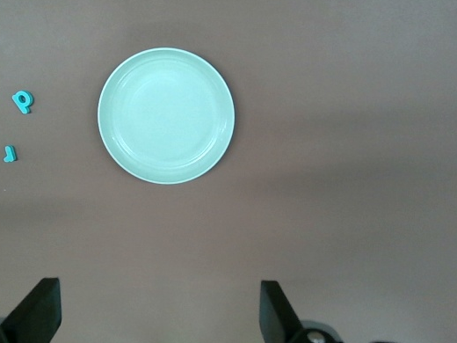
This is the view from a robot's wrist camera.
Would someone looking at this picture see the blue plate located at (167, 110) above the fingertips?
Yes.
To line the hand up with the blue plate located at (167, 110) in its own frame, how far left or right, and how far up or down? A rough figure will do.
You'd move 1cm left and 10cm up.
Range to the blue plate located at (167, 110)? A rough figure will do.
The camera is 51cm from the blue plate.
